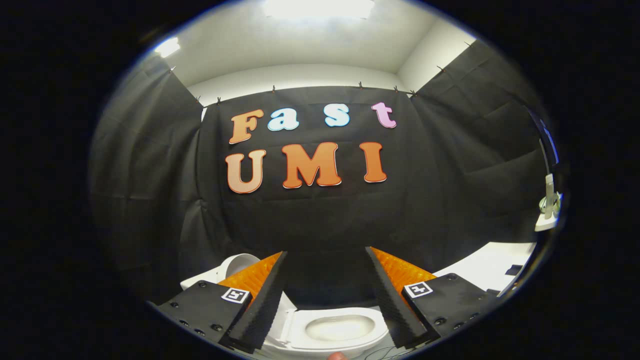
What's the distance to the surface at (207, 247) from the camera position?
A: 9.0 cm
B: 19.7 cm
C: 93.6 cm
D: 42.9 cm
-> C: 93.6 cm
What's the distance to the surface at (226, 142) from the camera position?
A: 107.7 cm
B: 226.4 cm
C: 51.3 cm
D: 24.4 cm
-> A: 107.7 cm
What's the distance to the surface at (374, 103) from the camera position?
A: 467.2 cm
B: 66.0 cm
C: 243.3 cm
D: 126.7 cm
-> D: 126.7 cm
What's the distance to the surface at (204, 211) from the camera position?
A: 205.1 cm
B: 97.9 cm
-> B: 97.9 cm
